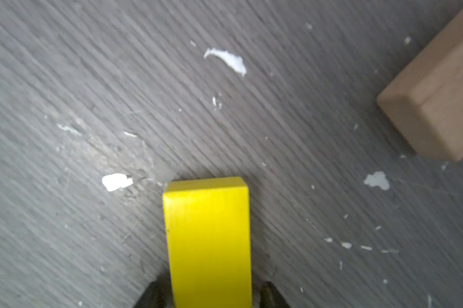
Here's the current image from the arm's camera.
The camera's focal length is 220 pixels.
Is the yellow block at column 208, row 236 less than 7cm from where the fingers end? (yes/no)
Yes.

